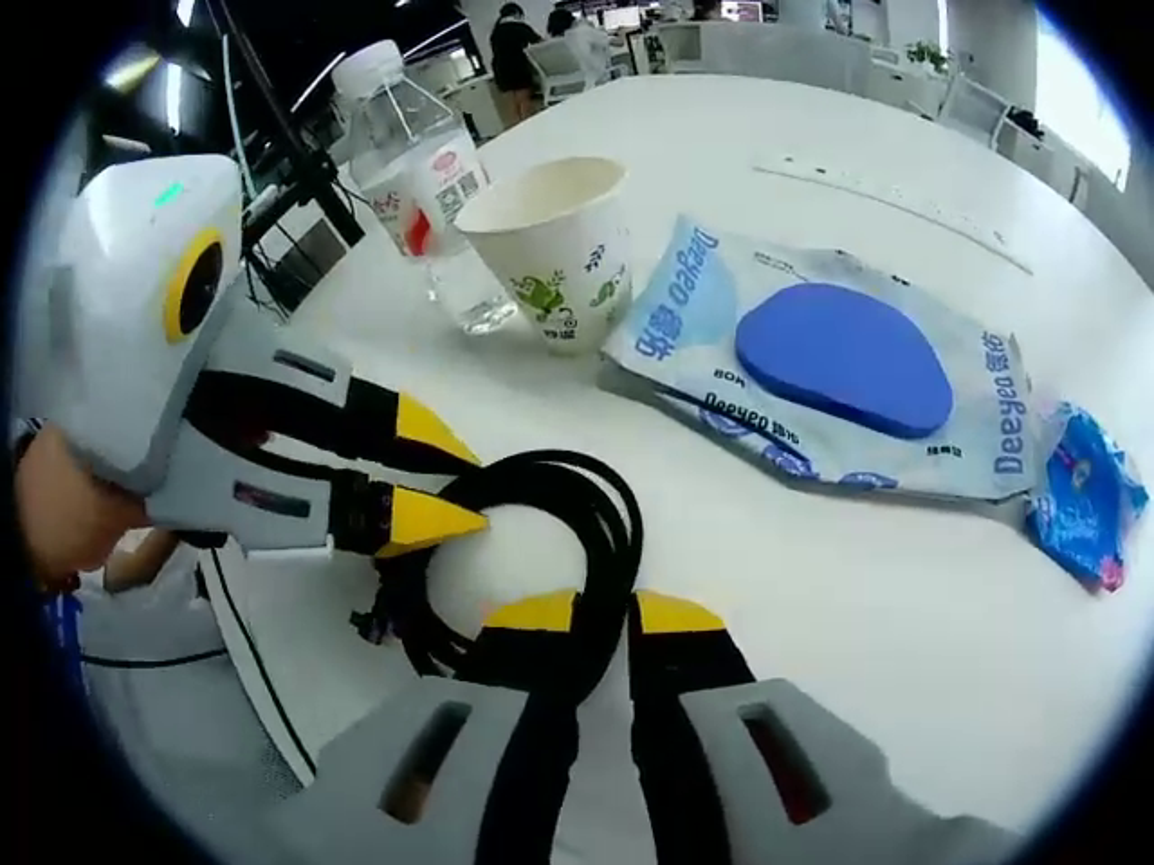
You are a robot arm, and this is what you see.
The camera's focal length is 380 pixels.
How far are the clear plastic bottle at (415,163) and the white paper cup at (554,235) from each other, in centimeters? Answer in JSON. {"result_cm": 7.8}
